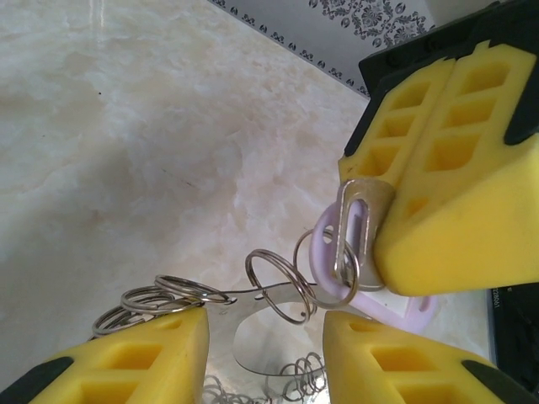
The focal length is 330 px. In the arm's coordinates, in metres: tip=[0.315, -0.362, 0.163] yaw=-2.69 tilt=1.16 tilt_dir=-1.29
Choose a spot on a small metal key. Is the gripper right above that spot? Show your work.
Small metal key: pixel (352, 227)
Where the gripper would land: (266, 325)
Gap right in the image ~ 0.003 m
Gap up in the image ~ 0.009 m
Image right, in the arm's axes = (cos(yaw), sin(yaw)) = (cos(-2.69), sin(-2.69)) = (-0.900, -0.436)
Image up, in the arm's axes = (-sin(yaw), cos(yaw)) = (0.436, -0.900)
Move = gap right * image right + gap up * image up = 0.003 * (-0.900, -0.436) + 0.009 * (0.436, -0.900) = (0.001, -0.009) m
Goal = tip + move = (0.315, -0.362) + (0.001, -0.009) = (0.316, -0.371) m
Length of the move = sqrt(0.001**2 + (-0.009)**2) = 0.009 m
Lined up (within 0.02 m)? 0.009 < 0.02, so yes
